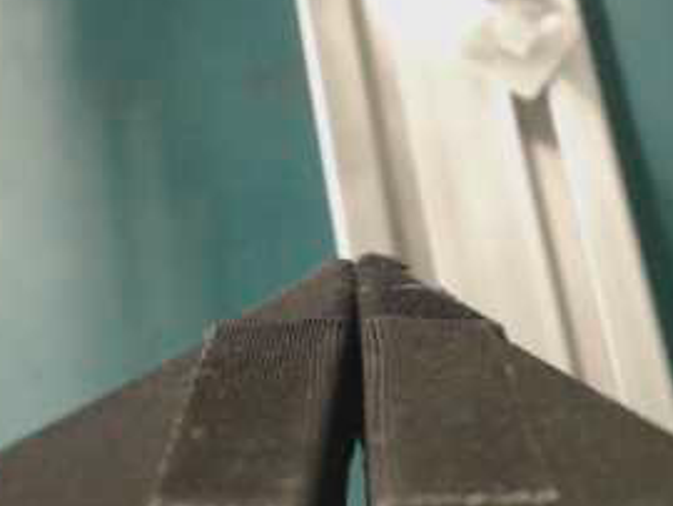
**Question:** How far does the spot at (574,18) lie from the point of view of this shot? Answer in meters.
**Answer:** about 0.337 m

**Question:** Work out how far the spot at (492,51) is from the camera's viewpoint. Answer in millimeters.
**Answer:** about 337 mm

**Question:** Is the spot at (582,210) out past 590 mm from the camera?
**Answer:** nope

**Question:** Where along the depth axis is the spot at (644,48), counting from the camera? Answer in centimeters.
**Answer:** about 36.8 cm

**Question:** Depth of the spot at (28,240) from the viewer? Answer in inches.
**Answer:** about 14.2 in

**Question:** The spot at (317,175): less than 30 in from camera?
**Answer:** yep

